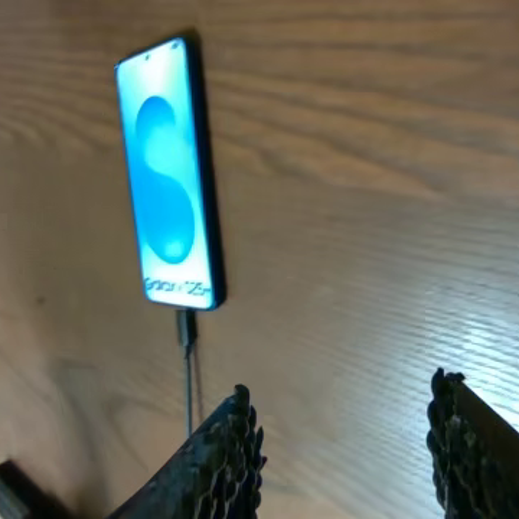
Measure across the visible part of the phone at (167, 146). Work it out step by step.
True span ≈ 15.6 cm
Endpoints: (155, 45), (188, 307)
Apparent span = sqrt((188 - 155)^2 + (307 - 45)^2) = 264 px
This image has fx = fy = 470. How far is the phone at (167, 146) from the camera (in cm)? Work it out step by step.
Distance from the camera = focal length * true span / apparent span = 470 * 15.6 / 264 = 27.8 cm
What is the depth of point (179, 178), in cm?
27.5
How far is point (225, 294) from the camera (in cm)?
28.2
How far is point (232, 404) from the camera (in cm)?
8.9
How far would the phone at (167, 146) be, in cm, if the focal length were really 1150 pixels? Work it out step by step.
Distance from the camera = focal length * true span / apparent span = 1150 * 15.6 / 264 = 68.0 cm
